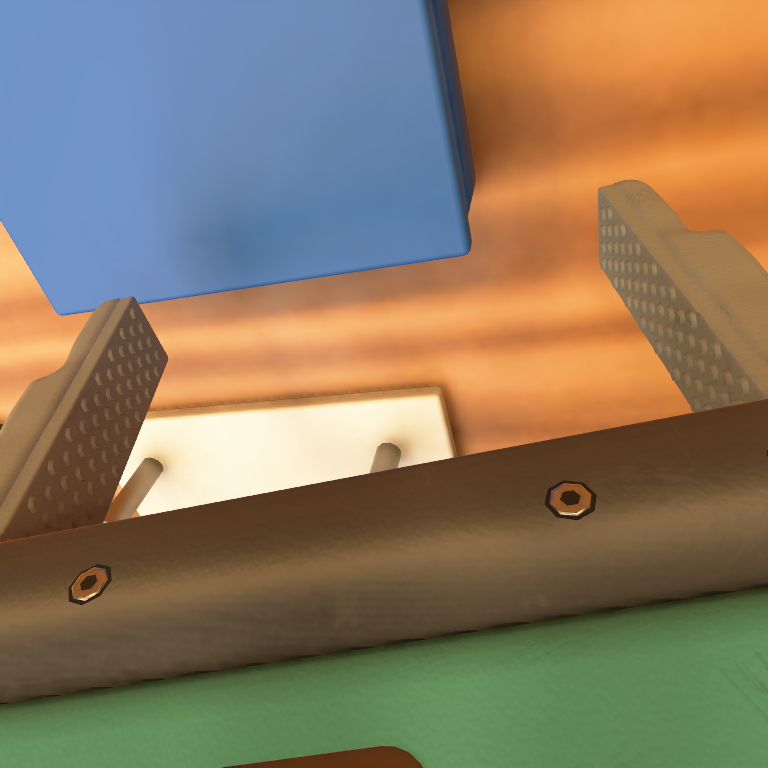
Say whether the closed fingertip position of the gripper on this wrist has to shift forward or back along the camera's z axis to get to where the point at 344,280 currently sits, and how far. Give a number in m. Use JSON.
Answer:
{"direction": "forward", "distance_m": 0.060}

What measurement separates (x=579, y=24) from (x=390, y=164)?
0.204ft

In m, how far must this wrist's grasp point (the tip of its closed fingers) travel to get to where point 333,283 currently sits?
0.06

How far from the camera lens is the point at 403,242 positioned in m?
0.16

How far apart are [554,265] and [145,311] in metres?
0.15

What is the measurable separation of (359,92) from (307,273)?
0.05 metres

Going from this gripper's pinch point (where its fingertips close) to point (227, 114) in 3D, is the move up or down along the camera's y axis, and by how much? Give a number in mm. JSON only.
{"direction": "up", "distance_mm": 38}

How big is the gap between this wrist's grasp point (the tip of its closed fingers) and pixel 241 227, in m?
0.04

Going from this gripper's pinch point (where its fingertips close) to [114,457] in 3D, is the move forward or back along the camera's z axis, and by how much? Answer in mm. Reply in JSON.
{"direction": "back", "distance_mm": 22}

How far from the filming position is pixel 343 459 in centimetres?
25.0

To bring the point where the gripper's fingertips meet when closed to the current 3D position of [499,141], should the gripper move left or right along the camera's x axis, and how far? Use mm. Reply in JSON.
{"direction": "right", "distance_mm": 37}

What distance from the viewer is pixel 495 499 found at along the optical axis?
6.2cm

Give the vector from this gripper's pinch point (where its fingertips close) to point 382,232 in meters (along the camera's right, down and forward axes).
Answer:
(0.004, -0.013, 0.005)

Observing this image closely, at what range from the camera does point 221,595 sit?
6.1 centimetres

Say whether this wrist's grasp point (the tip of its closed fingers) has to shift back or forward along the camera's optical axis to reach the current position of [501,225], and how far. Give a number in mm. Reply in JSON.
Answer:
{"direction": "forward", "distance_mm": 39}

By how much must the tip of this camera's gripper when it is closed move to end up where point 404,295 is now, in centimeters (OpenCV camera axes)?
(1.1, -0.5, 5.9)

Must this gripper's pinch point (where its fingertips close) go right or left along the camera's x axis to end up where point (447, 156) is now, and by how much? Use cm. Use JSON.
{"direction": "right", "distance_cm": 1.9}

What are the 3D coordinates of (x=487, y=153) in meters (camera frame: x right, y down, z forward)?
(0.030, -0.066, 0.178)

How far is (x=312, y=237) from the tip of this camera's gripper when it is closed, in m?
0.02

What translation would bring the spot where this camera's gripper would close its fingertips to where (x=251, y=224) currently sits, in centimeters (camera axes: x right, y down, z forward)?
(-3.0, -1.6, 1.0)
